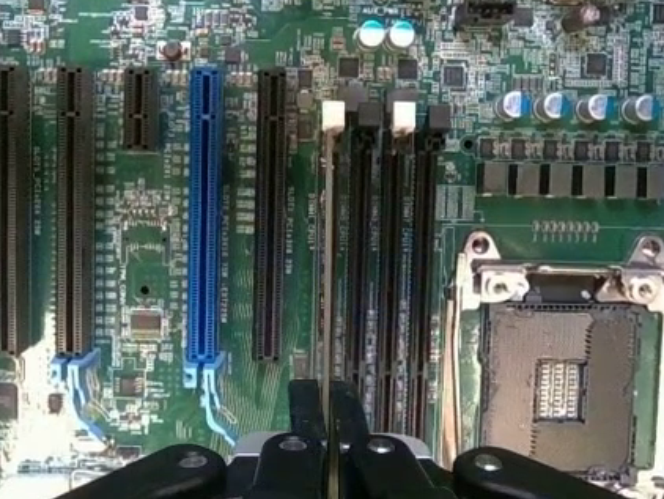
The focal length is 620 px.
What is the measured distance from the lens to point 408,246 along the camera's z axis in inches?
7.89

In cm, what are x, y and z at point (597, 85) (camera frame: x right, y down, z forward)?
(8.5, -5.3, 20.3)

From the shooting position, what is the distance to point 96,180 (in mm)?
191

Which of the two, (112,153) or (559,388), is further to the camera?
(559,388)

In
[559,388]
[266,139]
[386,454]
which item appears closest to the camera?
[386,454]

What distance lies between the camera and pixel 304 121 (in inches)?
7.68

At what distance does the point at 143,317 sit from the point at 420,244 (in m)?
0.092

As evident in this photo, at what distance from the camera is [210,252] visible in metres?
0.189

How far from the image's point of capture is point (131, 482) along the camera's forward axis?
0.304 ft

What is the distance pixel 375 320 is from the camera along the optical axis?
202 mm

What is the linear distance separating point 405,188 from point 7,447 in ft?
0.508

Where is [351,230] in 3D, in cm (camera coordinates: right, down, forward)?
(0.6, -0.6, 19.8)

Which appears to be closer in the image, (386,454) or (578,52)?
(386,454)

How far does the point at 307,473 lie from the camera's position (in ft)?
0.329

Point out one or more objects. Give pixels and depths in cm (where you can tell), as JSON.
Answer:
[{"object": "ram", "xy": [328, 298]}, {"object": "CPU socket", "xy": [560, 377], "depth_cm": 21.1}]

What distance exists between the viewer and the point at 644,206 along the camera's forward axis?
209mm

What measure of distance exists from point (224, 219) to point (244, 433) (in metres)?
0.070

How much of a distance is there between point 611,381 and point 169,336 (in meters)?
0.145
